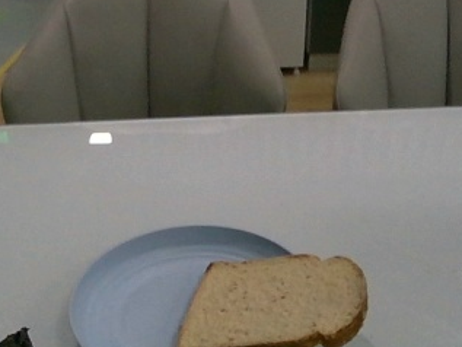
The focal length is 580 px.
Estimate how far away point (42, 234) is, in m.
0.608
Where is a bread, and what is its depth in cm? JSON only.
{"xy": [277, 306], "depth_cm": 43.1}
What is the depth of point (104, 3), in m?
1.010
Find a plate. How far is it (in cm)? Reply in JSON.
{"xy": [131, 299], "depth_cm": 50.1}
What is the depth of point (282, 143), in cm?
78.6
